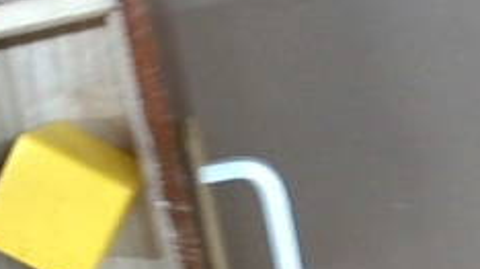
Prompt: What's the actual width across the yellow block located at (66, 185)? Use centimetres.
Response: 4.9

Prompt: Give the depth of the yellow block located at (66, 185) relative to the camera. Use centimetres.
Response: 30.2

